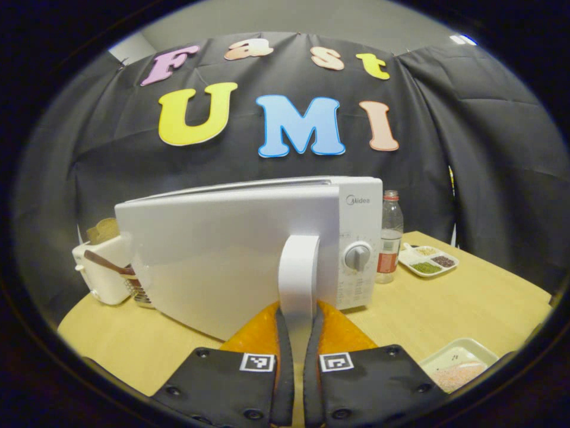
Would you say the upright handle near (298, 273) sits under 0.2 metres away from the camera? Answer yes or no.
yes

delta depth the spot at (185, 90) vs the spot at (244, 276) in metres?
Depth difference is 0.438 metres.

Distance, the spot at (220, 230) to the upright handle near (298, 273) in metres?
Somewhere around 0.069 metres.

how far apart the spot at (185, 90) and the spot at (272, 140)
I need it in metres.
I get 0.510 metres.

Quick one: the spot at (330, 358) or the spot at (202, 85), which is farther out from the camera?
It would be the spot at (202, 85).

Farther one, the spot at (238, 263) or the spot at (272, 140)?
Looks like the spot at (272, 140).

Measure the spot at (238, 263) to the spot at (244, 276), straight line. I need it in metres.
The distance is about 0.013 metres.

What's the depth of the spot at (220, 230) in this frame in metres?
Looks like 0.135 metres.

